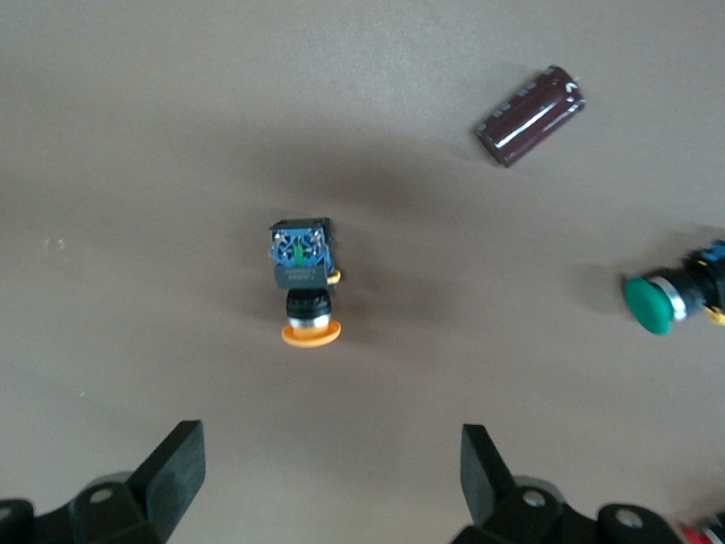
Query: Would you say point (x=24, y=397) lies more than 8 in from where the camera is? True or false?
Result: True.
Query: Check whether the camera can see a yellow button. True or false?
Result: True.
